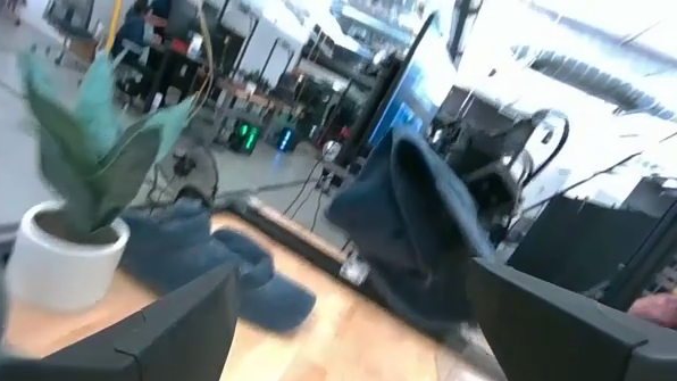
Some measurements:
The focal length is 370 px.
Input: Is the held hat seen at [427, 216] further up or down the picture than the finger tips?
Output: Up.
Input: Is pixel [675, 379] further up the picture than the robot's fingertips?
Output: No.
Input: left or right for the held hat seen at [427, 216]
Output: Right.
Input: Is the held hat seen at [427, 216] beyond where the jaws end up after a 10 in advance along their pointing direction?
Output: No.
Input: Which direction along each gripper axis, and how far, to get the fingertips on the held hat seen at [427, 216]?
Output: Right 3.1 in, then down 2.0 in, then forward 7.1 in.
